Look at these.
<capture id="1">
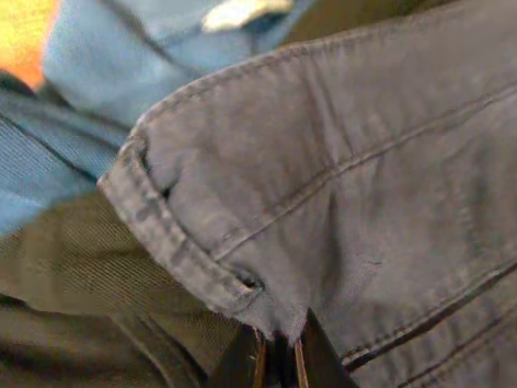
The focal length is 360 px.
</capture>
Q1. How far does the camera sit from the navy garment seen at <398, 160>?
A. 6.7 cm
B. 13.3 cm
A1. B

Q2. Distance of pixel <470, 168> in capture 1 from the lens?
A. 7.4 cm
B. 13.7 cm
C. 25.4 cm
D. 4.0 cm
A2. B

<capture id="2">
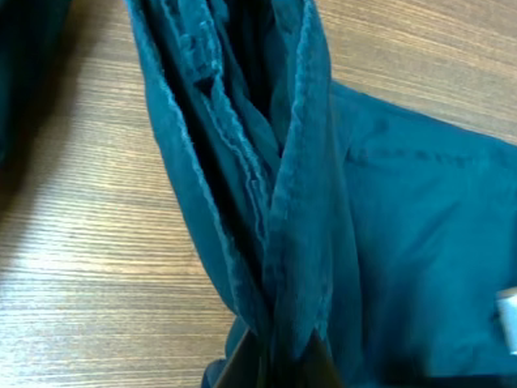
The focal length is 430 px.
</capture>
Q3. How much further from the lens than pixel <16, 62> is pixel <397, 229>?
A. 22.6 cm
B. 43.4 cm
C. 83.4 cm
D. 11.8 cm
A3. D

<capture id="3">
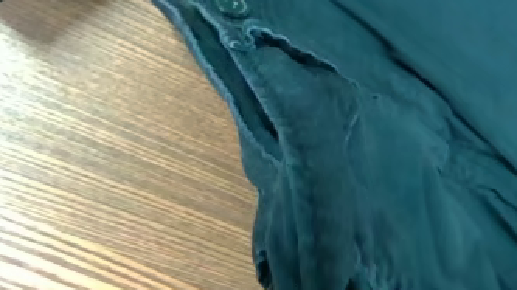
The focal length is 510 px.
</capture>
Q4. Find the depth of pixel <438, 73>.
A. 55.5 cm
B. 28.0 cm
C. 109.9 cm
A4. B

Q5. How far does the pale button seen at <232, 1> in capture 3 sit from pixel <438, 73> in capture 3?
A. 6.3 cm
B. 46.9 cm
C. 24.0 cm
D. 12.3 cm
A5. D

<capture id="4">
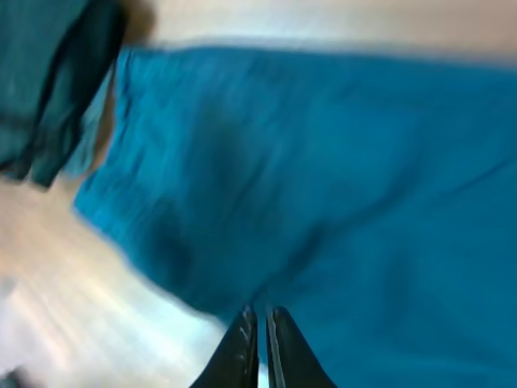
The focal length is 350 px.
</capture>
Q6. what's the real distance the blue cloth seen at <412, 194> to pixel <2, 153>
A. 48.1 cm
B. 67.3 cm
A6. A

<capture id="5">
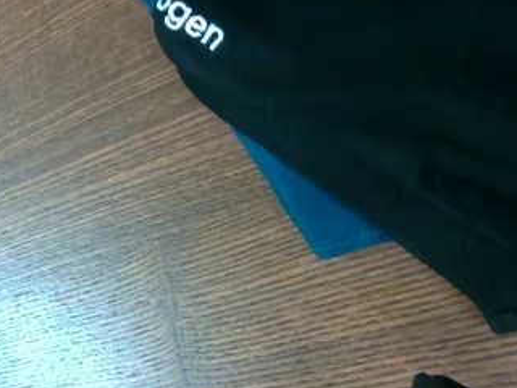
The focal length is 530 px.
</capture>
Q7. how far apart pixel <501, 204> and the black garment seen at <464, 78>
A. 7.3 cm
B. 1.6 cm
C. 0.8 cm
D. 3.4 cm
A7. D

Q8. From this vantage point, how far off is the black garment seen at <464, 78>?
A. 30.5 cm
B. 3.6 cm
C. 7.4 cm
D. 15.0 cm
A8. D

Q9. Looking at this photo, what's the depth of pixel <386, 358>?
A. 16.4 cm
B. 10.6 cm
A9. A

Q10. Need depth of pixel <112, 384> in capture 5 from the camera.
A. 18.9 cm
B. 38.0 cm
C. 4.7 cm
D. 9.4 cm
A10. A

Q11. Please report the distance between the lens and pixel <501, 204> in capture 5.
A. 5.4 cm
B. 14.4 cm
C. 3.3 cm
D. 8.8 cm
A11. B

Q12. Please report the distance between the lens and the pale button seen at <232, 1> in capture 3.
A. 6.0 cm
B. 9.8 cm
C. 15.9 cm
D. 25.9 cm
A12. D

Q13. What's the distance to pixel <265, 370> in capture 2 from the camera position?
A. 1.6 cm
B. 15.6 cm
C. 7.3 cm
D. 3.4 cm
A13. C

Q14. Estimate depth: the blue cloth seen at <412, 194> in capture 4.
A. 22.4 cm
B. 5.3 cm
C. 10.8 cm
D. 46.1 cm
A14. A

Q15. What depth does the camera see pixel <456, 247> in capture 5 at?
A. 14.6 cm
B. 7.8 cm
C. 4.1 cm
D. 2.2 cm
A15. A

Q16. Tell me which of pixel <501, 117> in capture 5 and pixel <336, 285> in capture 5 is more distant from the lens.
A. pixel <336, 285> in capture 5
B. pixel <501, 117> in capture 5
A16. A

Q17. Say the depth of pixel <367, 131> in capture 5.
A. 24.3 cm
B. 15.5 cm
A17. B

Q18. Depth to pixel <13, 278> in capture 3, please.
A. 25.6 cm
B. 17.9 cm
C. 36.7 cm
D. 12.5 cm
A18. A

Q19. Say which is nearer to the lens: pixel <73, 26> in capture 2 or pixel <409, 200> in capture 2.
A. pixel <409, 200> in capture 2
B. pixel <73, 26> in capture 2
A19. B

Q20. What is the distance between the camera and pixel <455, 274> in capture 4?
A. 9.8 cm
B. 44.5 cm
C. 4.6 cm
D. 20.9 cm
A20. D

